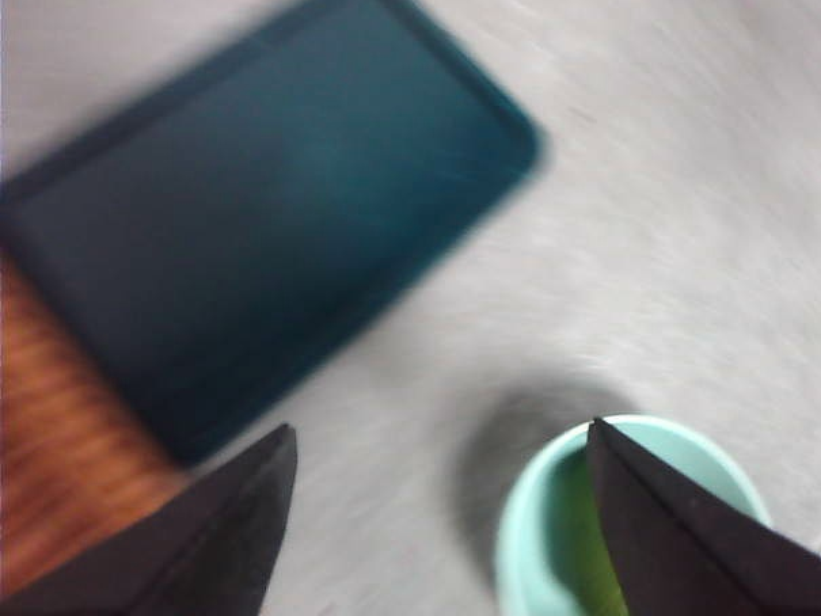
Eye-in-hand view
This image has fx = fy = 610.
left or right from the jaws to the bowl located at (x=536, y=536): right
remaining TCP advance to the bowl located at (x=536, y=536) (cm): 13.3
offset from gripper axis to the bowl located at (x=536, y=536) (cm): 4.3 to the right / 14.5 down
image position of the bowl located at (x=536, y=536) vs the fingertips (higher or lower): lower
